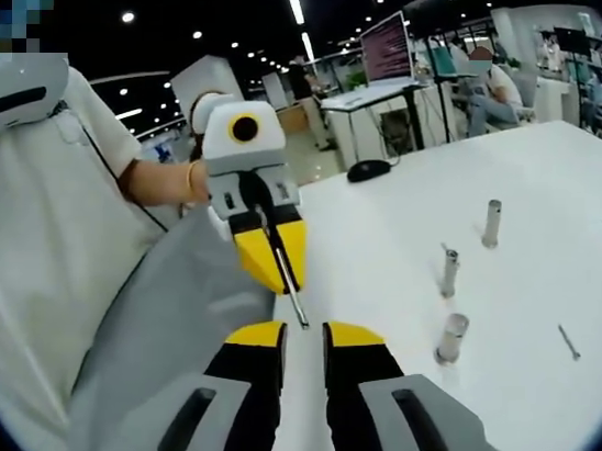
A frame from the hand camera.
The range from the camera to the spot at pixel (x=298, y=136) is 523.3cm.
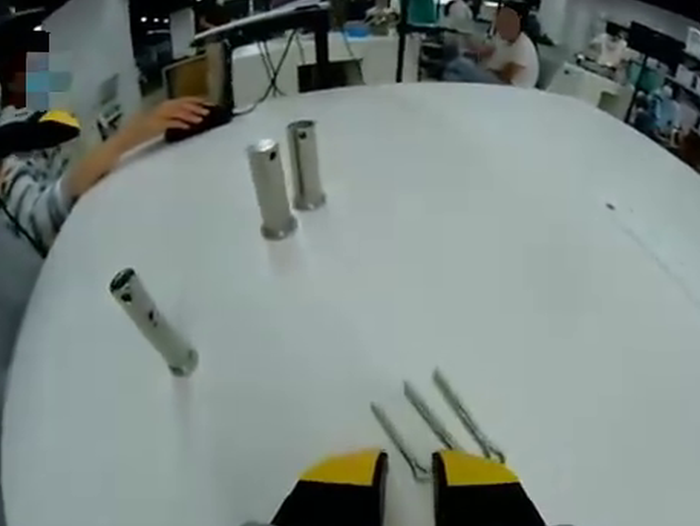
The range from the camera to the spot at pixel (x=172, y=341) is 13.6cm.
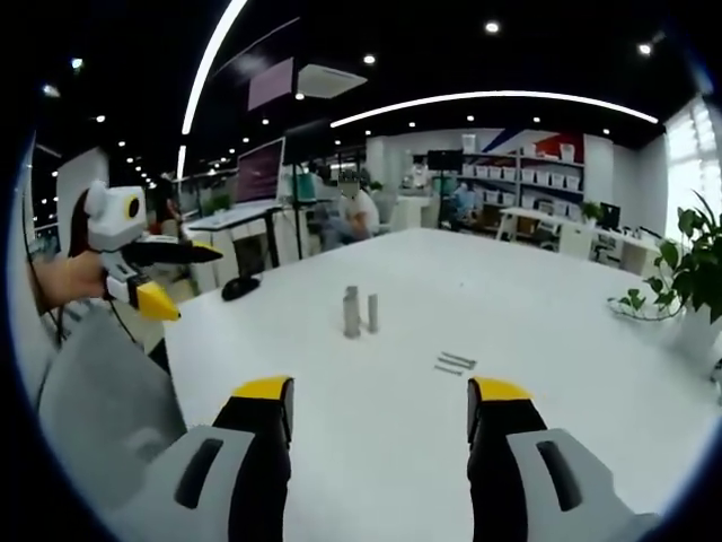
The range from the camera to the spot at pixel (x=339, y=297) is 49.8cm.
